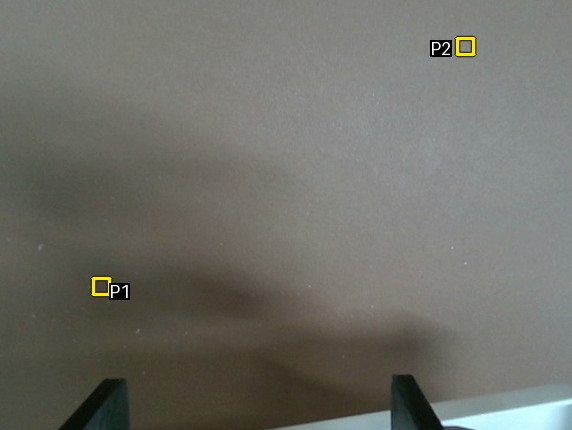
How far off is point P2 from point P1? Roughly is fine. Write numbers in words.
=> twenty-two centimetres
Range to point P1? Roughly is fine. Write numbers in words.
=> twenty-two centimetres
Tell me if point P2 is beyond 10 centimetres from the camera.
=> yes
